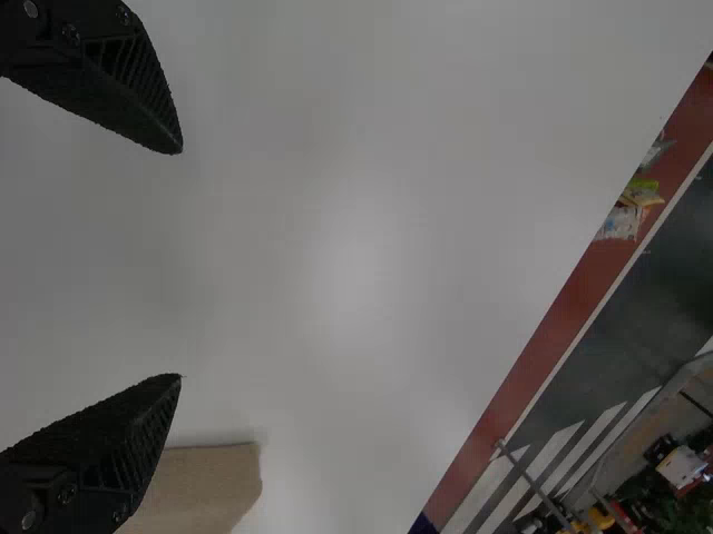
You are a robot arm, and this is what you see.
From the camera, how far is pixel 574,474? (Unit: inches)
234.3 inches.
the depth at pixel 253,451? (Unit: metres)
0.425 metres.
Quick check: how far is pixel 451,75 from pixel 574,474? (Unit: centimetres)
706.1 centimetres.
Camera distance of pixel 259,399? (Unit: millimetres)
395 millimetres.
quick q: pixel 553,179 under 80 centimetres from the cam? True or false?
True.
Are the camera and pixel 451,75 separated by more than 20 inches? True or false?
False.
